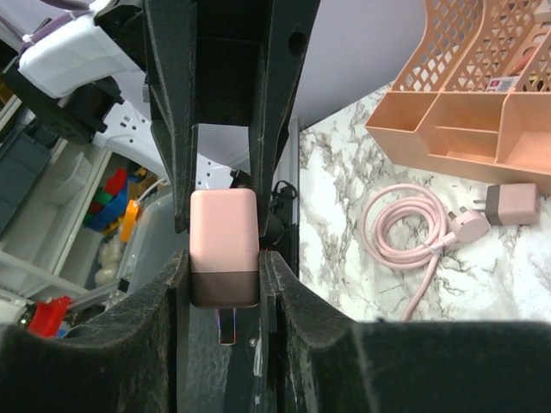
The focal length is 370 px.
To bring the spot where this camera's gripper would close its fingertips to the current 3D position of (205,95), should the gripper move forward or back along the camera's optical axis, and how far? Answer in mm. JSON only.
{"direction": "forward", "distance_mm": 44}

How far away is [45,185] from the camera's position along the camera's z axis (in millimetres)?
2223

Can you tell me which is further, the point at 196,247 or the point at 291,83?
the point at 291,83

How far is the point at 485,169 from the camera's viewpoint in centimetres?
44.6

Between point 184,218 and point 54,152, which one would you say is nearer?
point 184,218

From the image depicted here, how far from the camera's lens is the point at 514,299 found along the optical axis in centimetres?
38.5

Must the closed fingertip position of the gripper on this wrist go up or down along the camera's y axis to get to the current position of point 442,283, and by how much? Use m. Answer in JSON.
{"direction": "down", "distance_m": 0.069}

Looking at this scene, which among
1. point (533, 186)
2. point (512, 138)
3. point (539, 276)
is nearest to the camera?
point (539, 276)

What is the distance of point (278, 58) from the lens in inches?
6.05

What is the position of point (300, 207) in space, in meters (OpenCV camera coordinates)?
(0.043, 0.002, 0.661)

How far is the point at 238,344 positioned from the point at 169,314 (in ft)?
1.669

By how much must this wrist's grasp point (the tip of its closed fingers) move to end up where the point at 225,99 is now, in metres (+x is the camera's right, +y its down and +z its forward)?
(-0.008, -0.075, 0.046)

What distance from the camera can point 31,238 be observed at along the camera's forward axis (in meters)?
2.090

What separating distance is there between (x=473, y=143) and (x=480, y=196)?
2.56 inches

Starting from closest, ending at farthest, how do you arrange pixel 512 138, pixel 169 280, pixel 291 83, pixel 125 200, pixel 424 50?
1. pixel 169 280
2. pixel 291 83
3. pixel 512 138
4. pixel 424 50
5. pixel 125 200

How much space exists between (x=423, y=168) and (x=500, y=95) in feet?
0.458

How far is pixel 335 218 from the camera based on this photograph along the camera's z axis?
598mm

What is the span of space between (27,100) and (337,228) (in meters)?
0.448

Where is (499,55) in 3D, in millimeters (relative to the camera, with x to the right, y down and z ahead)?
(300, -203, 524)

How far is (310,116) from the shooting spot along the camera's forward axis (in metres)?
0.812

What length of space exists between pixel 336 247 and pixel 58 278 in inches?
77.09

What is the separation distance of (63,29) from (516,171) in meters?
0.481

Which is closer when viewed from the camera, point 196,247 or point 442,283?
point 196,247

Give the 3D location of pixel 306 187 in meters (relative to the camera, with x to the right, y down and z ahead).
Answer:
(0.055, -0.035, 0.681)

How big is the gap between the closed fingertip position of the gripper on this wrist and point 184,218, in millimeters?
24

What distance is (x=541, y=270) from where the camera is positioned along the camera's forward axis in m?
0.386

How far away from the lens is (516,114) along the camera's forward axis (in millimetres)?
426
